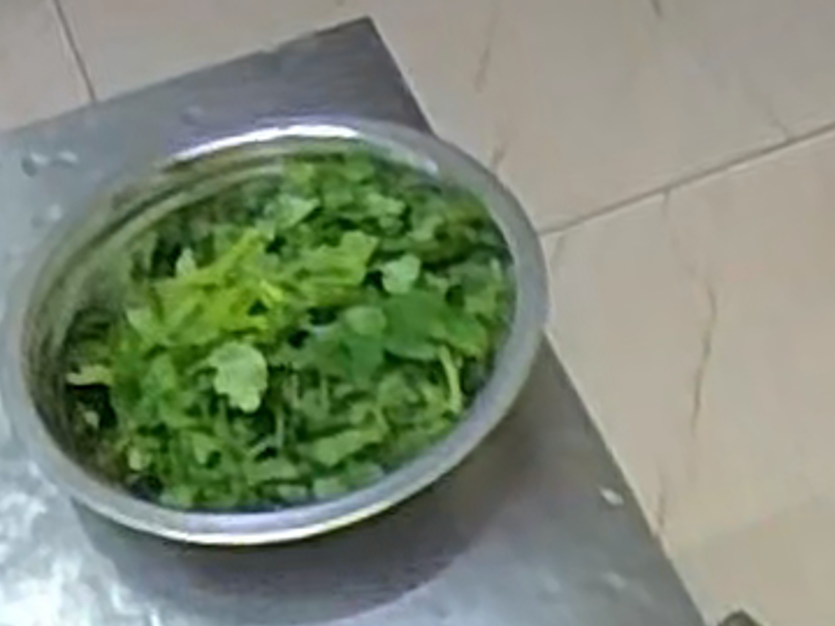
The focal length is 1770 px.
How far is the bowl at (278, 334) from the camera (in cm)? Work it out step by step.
Edges: (6, 334), (545, 334)
Real span: about 17.8 cm
Span in the image = 545 - 6 = 539 px
Depth = focal length * real span / span in the image = 1770 * 17.8 / 539 = 58.5 cm
